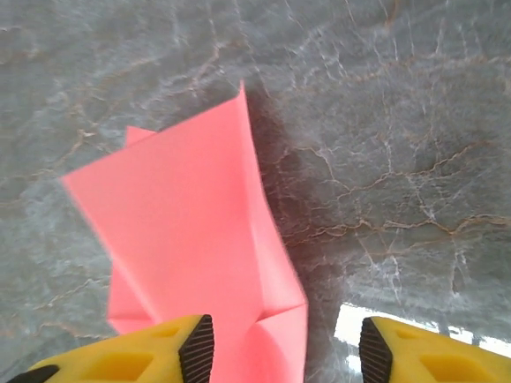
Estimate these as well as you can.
How much does the wrist need to advance for the fingertips to be even with the paper @ (175, 206)?
[A] 3 inches [B] 2 inches
Answer:
[B]
Does the ray from the fingers go within 0.8 inches of the paper @ (175, 206)?
[A] Yes [B] No
Answer:
[B]
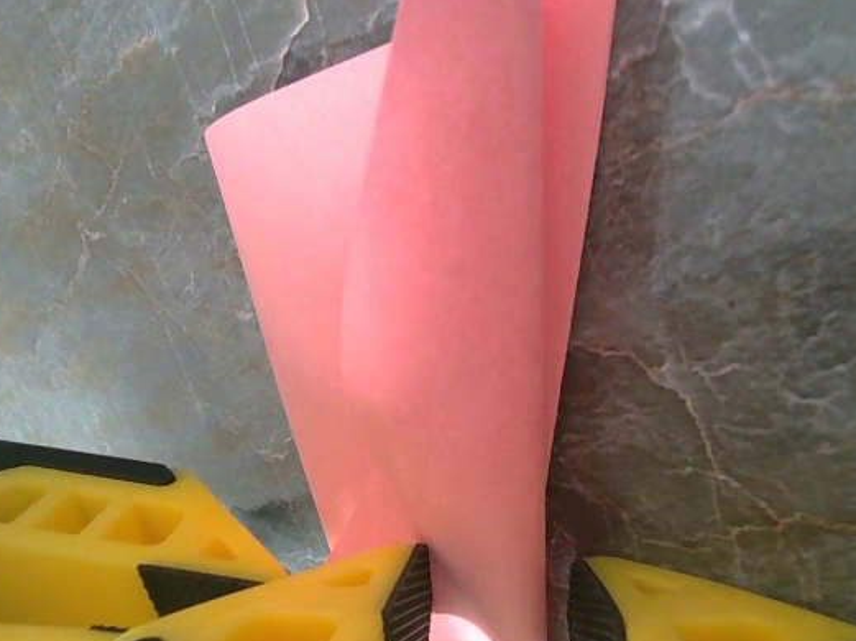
Does the ray from the fingers go within 0.9 inches of the paper @ (408, 188)?
[A] Yes [B] No
Answer:
[B]
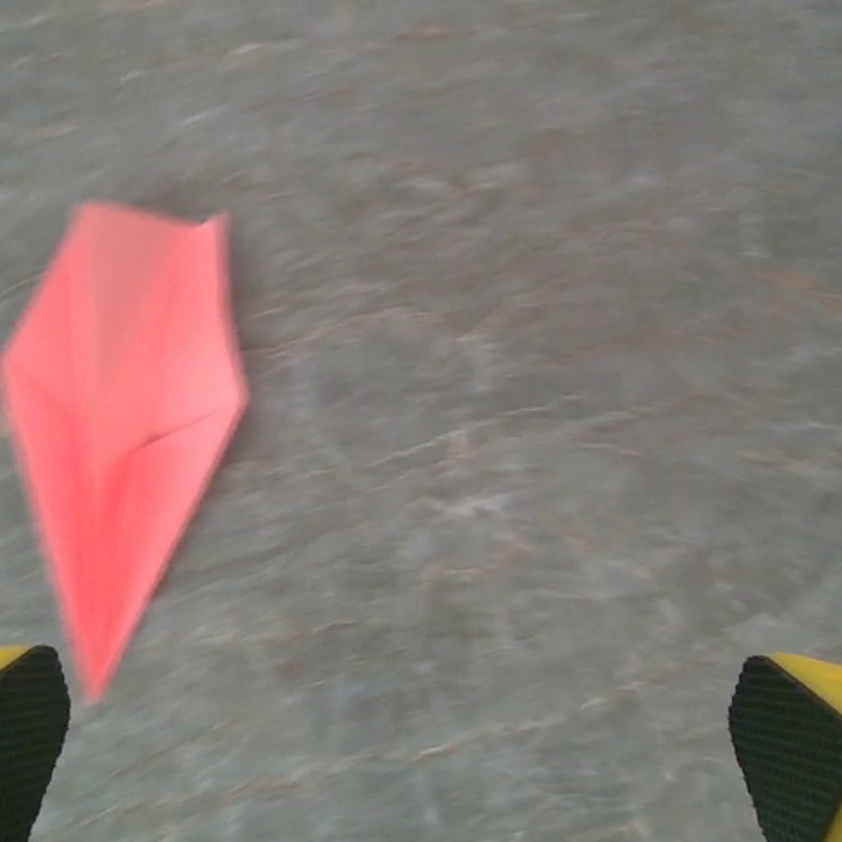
Does the ray from the fingers go within 2 inches of the paper plane @ (119, 381)?
[A] Yes [B] No
Answer:
[B]
